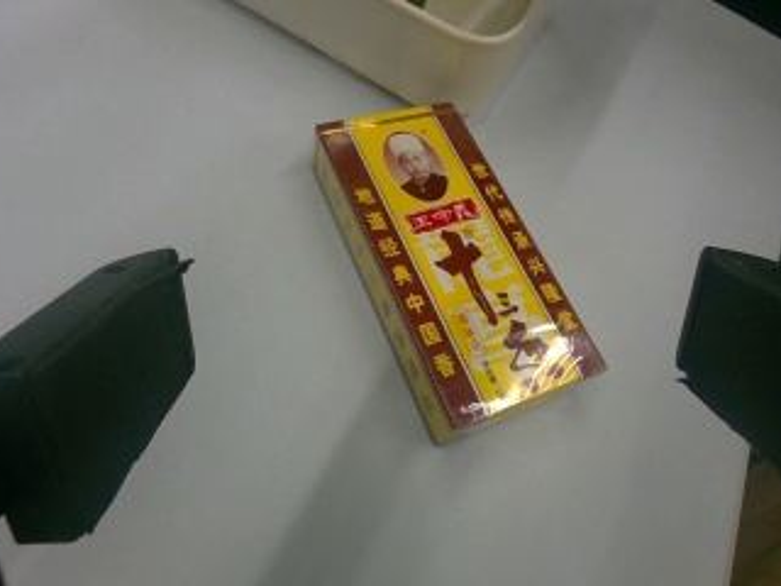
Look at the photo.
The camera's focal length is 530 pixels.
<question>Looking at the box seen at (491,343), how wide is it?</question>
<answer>Probably around 6.1 cm.</answer>
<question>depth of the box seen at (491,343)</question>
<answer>Close to 16.7 cm.</answer>
